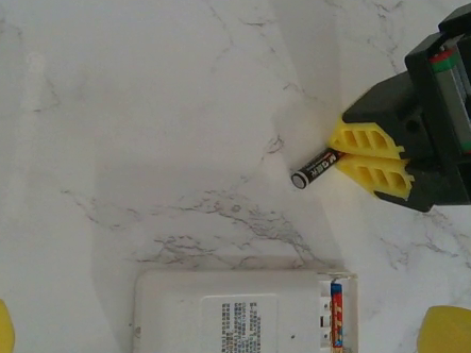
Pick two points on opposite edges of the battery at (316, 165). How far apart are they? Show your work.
True size: about 3.3 cm
Endpoints: (293, 184), (335, 150)
Size in the image = sqrt((335 - 293)^2 + (184 - 150)^2) = 54 px
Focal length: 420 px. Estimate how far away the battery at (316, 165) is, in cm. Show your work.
Distance from the camera = focal length * true size / size in the image = 420 * 3.3 / 54 = 25.7 cm
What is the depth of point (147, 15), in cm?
21.1
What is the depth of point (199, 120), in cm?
21.7
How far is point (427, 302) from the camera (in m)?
0.275
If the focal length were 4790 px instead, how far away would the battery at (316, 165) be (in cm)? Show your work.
Distance from the camera = focal length * true size / size in the image = 4790 * 3.3 / 54 = 292.7 cm
